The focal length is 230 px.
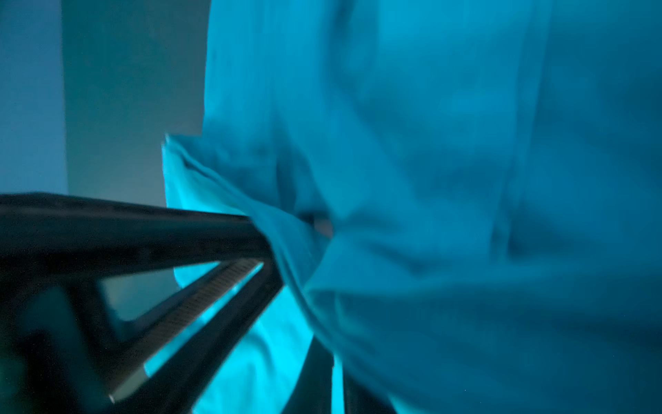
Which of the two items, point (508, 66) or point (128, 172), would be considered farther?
point (128, 172)

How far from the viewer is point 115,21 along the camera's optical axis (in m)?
0.222

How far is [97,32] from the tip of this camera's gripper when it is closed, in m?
0.368

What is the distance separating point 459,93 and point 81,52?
42.9cm

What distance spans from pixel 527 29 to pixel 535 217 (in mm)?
49

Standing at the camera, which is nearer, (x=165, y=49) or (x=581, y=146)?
(x=581, y=146)

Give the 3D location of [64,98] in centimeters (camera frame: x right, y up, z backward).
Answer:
(-39.3, 13.1, -33.9)

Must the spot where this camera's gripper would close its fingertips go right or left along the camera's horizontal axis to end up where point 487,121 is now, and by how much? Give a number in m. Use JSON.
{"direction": "right", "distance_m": 0.047}

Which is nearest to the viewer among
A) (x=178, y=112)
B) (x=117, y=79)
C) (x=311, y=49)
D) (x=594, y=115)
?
(x=594, y=115)

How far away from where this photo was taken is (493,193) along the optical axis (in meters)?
0.071

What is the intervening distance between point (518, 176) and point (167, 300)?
0.380 ft

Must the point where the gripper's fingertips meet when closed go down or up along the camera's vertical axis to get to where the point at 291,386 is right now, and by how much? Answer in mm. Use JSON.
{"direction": "down", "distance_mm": 52}

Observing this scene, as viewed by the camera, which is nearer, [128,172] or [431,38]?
[431,38]

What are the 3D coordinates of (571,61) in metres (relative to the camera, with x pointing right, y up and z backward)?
(0.063, 0.033, -0.061)

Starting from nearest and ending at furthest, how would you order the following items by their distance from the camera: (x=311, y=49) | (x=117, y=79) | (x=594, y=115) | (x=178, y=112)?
(x=594, y=115) → (x=311, y=49) → (x=178, y=112) → (x=117, y=79)

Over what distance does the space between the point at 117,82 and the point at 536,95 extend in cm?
32.8

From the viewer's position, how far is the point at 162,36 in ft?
0.582

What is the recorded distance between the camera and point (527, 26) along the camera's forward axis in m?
0.063

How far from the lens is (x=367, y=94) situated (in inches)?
3.29

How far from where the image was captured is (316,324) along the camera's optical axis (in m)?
0.089

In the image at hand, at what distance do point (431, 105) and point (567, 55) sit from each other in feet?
0.112

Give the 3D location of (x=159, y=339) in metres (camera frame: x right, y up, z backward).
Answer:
(-0.052, -0.041, -0.070)

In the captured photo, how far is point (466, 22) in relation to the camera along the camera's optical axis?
0.068 m

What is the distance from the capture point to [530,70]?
2.52 inches

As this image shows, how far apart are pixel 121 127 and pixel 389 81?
10.98 inches

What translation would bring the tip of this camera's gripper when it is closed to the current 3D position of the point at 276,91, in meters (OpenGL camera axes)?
(-0.023, 0.092, -0.006)

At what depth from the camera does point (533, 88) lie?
64 mm
